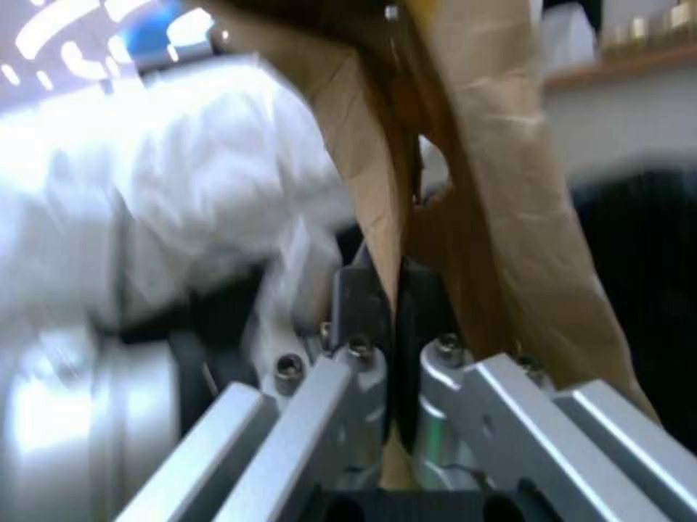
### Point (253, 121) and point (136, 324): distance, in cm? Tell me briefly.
It comes to 30.2 cm.

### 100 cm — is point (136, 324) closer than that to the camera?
Yes.

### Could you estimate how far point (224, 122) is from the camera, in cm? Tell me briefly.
About 53.0 cm from the camera.

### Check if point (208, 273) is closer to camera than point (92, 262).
No.

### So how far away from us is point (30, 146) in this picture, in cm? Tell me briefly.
I'd estimate 43.4 cm.

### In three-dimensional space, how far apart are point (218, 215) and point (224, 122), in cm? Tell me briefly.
Looks like 10.6 cm.

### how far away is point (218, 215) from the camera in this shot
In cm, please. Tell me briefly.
Point (218, 215) sits about 53.4 cm away.

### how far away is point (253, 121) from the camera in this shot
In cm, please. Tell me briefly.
Approximately 54.2 cm.

